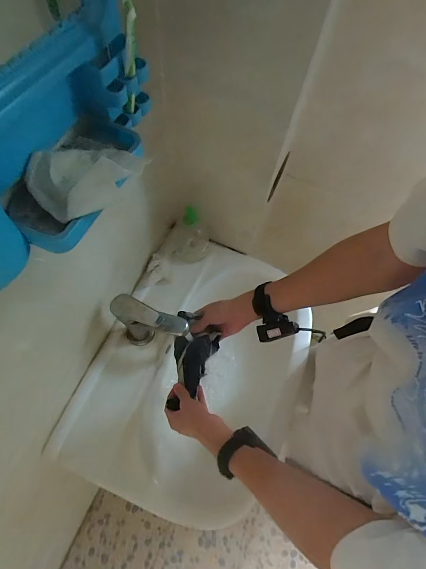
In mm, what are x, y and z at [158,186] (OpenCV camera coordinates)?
(-123, -221, 710)

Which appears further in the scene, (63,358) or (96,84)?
(63,358)

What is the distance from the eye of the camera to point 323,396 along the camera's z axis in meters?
0.51

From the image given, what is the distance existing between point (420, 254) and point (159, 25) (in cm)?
38.0

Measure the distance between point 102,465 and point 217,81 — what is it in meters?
0.69

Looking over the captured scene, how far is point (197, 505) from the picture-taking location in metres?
0.57

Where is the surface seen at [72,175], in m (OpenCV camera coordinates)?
(-0.130, -0.100, 0.290)

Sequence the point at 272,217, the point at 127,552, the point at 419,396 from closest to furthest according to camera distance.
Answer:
the point at 419,396 < the point at 272,217 < the point at 127,552

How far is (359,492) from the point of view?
376 mm

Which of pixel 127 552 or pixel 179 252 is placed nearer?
pixel 179 252

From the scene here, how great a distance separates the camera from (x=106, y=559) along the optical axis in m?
1.12

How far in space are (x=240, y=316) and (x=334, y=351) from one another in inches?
7.08

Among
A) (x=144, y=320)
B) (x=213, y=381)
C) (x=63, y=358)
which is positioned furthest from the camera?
(x=213, y=381)

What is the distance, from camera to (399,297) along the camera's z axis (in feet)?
1.19

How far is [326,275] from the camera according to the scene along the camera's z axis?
46.4 centimetres

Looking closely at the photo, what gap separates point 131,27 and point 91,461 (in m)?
0.65

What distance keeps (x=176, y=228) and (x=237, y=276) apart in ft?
0.65

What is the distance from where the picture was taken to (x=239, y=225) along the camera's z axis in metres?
0.92

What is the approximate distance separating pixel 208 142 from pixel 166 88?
16.9 cm

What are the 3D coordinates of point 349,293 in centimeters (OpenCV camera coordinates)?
(19.7, 1.4, 45.3)

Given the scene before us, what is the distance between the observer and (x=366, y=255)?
421mm

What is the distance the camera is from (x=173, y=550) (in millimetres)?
1136

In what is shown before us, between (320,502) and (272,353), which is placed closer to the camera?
(320,502)
